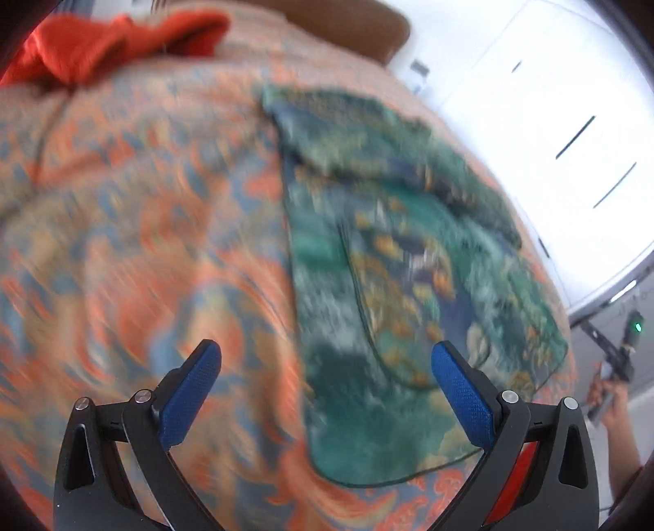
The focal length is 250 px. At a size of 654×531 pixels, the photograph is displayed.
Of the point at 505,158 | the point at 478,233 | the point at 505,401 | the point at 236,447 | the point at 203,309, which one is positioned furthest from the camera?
the point at 505,158

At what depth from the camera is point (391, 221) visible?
24.3 centimetres

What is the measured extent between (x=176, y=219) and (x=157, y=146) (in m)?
0.103

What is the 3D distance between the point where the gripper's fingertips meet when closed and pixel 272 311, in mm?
49

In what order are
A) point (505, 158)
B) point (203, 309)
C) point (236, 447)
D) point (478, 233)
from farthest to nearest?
1. point (505, 158)
2. point (478, 233)
3. point (203, 309)
4. point (236, 447)

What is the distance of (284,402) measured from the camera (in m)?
0.135

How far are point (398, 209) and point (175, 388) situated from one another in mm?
263

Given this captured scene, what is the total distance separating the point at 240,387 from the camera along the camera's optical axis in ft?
0.445

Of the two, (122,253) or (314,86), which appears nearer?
(122,253)

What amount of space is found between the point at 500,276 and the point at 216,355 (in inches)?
15.66

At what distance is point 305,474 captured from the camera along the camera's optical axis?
0.119m

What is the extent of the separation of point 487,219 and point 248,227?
45.2cm

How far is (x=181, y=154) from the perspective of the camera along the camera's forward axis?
199 millimetres

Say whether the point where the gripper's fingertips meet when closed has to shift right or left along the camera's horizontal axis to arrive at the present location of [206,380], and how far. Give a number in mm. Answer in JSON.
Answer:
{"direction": "left", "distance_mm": 47}

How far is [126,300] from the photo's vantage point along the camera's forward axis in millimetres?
124

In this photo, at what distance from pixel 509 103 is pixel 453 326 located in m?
2.094

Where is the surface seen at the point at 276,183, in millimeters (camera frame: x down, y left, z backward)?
(-84, 47, -234)

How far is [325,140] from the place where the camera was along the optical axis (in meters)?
0.282

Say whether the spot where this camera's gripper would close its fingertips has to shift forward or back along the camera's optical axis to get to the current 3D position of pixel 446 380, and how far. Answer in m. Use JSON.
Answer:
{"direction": "back", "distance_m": 0.046}

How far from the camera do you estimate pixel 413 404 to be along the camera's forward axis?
146 mm

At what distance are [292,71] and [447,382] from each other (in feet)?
2.082

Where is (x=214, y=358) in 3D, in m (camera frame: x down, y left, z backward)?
(0.038, 0.047, -0.095)

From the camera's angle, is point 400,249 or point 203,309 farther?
point 400,249

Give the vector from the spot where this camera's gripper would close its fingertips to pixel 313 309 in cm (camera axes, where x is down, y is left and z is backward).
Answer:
(-0.8, 0.7, -3.1)

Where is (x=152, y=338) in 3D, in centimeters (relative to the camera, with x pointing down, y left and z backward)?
(4.2, 10.5, -12.3)

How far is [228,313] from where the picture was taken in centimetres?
15.2

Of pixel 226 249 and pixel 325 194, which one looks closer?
pixel 226 249
